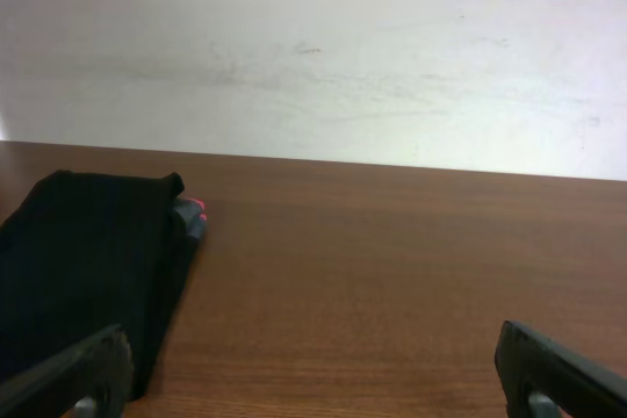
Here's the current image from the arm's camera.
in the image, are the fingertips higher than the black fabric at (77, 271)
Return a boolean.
False.

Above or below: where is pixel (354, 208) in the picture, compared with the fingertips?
In the picture, pixel (354, 208) is above the fingertips.

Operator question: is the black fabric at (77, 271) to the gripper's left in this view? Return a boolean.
true

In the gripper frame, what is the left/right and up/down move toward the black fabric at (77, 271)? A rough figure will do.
Shift 200 mm to the left and 111 mm down.

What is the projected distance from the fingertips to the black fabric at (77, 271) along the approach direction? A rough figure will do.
Estimated 186 mm.

